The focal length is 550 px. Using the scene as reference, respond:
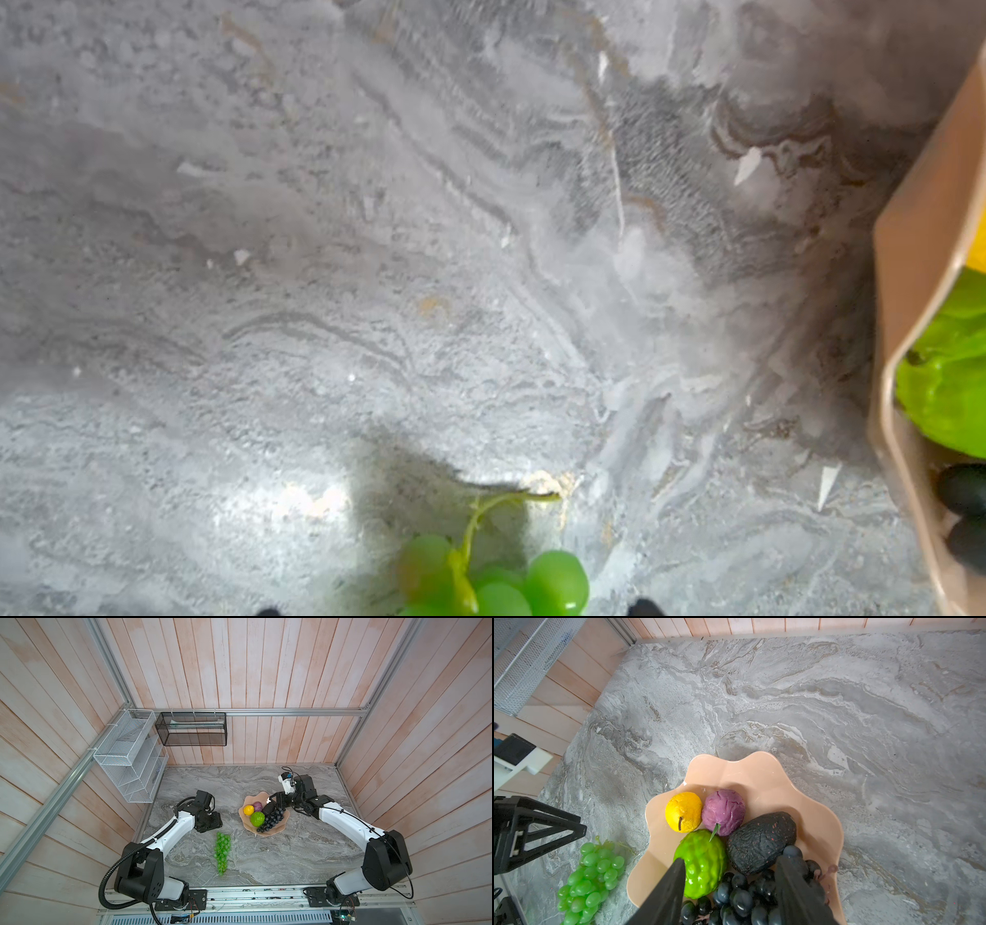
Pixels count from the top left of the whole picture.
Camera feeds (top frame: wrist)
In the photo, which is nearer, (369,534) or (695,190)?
(369,534)

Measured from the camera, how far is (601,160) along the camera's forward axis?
16.7 cm

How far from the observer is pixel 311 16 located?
5.13 inches

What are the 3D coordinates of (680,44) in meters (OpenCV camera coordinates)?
(0.055, -0.073, 0.170)

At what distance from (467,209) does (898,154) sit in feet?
0.545

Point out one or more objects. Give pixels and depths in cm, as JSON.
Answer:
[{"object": "grey marbled worktop", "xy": [195, 241], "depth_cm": 12.9}]

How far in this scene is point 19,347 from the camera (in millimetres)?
119

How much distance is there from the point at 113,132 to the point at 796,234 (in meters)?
0.208

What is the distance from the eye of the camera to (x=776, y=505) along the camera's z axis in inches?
8.86

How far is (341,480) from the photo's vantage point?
6.07 inches

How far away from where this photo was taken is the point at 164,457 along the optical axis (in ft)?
0.443

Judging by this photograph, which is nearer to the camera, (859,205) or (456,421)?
(456,421)

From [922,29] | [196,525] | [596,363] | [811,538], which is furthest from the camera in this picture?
[811,538]

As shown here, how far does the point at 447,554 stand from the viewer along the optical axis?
5.87 inches

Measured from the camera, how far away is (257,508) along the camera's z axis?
0.147 meters

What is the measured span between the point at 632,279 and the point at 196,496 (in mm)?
140

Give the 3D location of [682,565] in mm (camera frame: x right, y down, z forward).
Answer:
(71, 92, 212)

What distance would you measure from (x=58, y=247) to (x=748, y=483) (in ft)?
0.760
